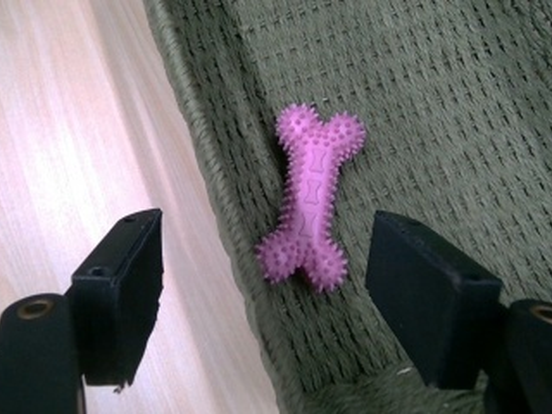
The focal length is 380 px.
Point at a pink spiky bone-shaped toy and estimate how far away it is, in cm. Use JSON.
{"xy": [319, 144], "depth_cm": 23.8}
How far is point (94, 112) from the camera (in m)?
0.281
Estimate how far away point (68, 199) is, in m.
0.271
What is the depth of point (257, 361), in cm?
24.7
